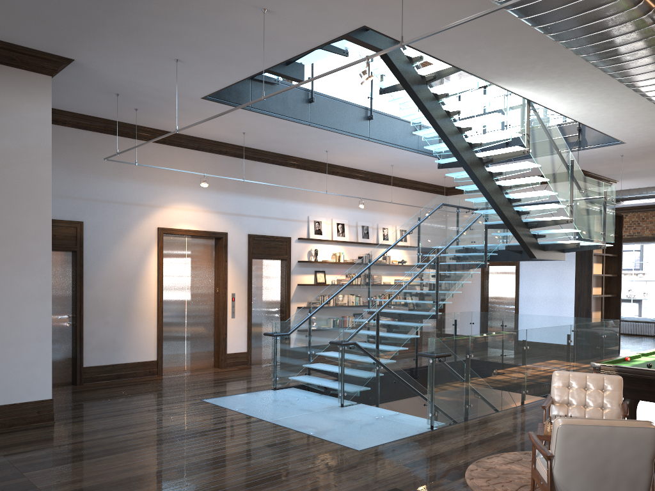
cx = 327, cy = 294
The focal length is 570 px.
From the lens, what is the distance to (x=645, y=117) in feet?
29.3

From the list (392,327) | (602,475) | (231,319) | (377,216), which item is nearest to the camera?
(602,475)

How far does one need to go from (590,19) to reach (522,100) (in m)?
4.32

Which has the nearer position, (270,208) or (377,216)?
(270,208)

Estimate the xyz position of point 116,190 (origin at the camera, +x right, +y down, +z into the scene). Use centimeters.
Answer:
(-360, -176, 969)

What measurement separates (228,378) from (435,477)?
5.73 meters

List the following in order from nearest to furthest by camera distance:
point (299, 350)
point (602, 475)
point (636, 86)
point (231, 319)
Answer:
1. point (602, 475)
2. point (636, 86)
3. point (299, 350)
4. point (231, 319)

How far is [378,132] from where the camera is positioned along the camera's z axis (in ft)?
35.3

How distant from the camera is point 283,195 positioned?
12126 millimetres

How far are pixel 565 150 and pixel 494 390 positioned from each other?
418cm

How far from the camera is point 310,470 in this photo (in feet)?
17.4

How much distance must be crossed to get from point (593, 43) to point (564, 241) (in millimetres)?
5732

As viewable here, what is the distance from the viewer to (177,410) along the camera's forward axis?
7676 mm

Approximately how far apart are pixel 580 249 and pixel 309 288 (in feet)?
18.3

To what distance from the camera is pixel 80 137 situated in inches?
365

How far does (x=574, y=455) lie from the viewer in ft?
12.7

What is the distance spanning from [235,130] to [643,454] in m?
8.21

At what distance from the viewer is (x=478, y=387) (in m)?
7.47

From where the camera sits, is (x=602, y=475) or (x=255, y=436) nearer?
(x=602, y=475)

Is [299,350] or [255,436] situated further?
[299,350]

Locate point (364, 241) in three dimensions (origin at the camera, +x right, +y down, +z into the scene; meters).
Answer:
(0.89, -1.27, 13.74)

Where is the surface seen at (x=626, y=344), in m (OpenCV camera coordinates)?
(8.74, 1.47, 16.58)

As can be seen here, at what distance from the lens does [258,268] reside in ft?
39.3
